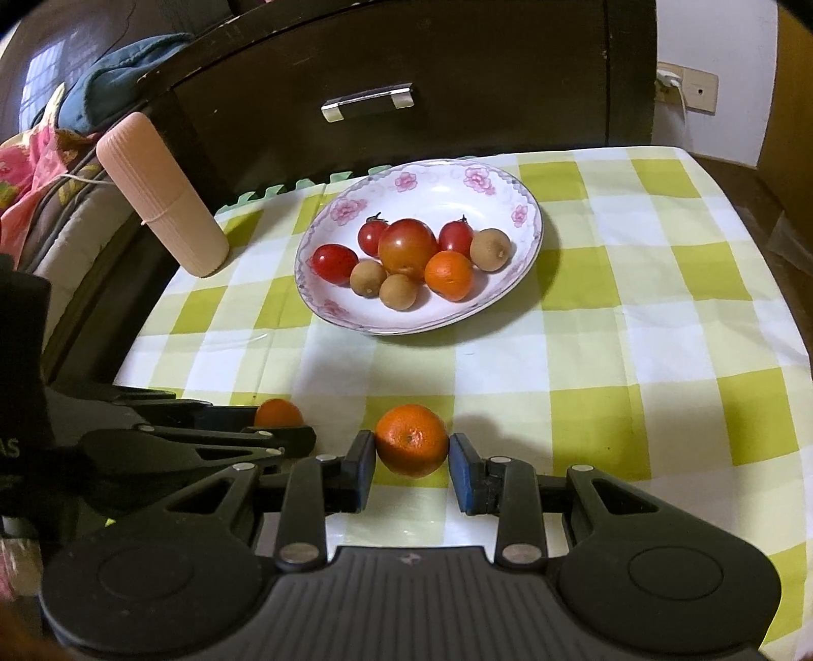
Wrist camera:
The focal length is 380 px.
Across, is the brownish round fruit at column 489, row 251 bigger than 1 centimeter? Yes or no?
yes

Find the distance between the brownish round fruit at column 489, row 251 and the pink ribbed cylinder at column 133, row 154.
29.7 centimeters

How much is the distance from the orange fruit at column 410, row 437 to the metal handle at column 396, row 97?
29.9 centimeters

